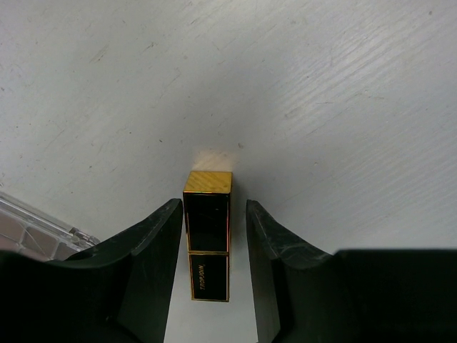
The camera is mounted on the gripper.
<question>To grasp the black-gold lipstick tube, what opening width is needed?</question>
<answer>That'd be about 22mm.</answer>
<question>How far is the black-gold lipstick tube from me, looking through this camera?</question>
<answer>It's roughly 133mm from the lens.</answer>
